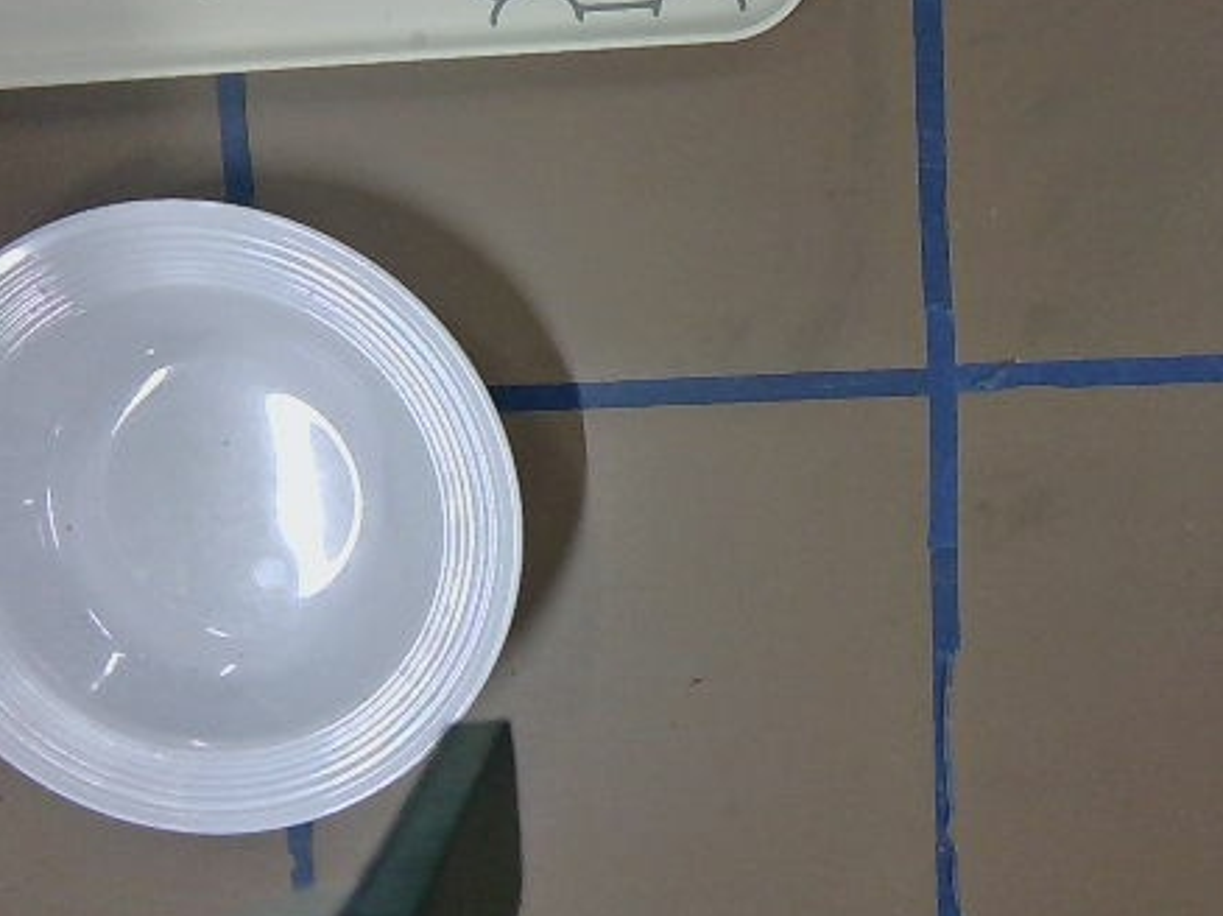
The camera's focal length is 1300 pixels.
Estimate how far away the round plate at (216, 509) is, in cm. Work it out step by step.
True size ≈ 22.4 cm
Edge pixels: (215, 205), (215, 830)
Apparent size = 830 - 205 = 625 px
Distance = focal length * true size / apparent size = 1300 * 22.4 / 625 = 46.6 cm
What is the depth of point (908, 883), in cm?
49.8
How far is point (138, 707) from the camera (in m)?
0.47
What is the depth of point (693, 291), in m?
0.46
